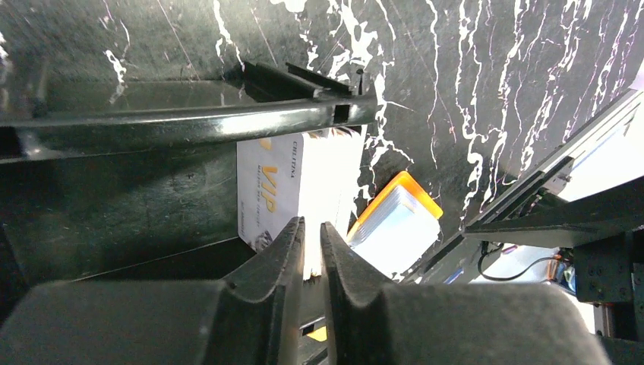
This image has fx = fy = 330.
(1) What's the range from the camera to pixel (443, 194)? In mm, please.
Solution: ~341 mm
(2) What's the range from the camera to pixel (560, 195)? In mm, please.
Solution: ~560 mm
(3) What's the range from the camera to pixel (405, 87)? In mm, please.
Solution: ~237 mm
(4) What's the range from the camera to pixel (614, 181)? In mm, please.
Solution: ~664 mm
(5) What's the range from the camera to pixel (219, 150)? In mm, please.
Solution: ~179 mm
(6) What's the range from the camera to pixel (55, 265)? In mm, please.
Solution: ~159 mm
